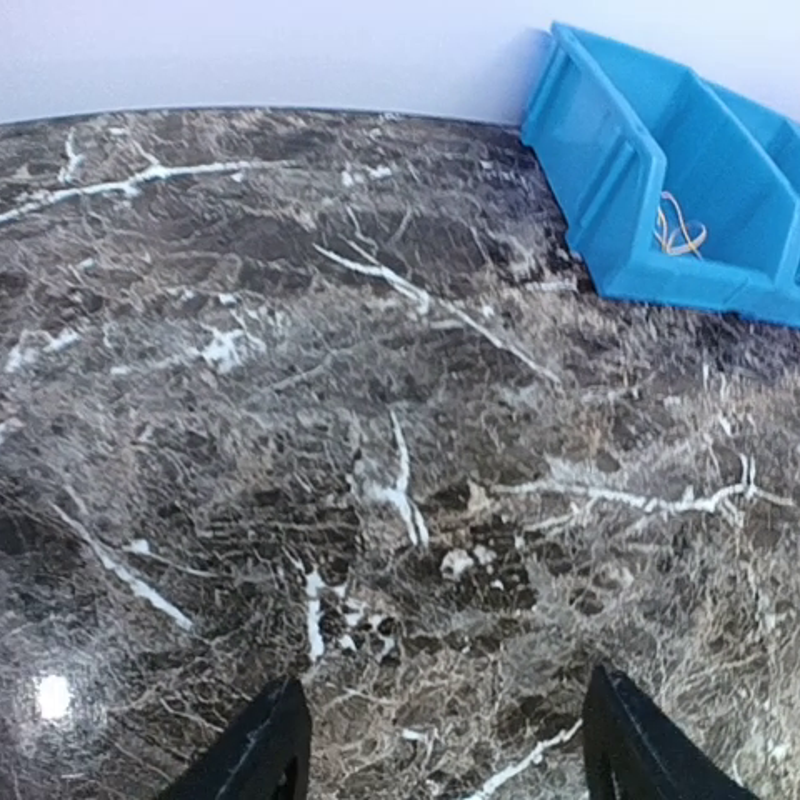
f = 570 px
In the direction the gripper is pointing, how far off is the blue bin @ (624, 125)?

Around 303 millimetres

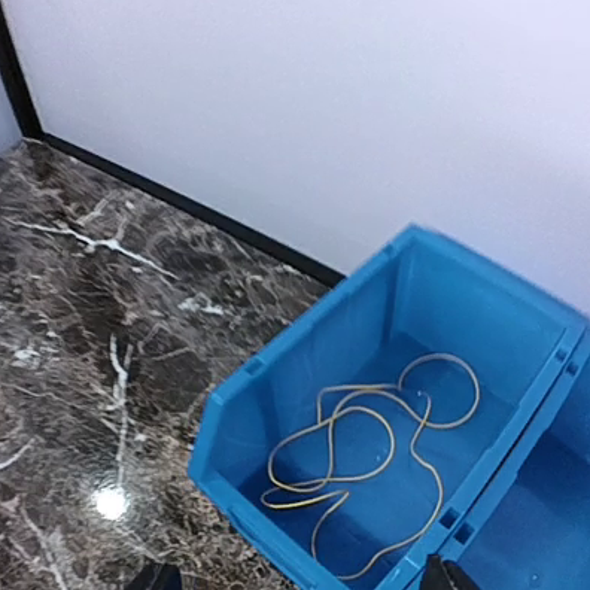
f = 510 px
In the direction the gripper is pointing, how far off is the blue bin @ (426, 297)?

Around 308 millimetres

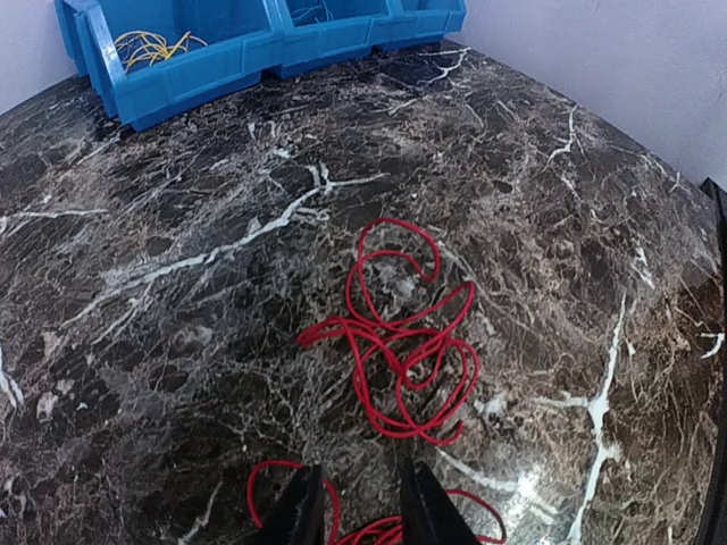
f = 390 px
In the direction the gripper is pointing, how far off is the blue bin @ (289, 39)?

Around 288 millimetres

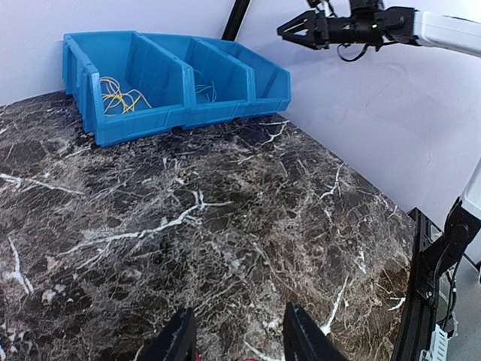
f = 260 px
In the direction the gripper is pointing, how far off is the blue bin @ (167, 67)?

Around 358 millimetres

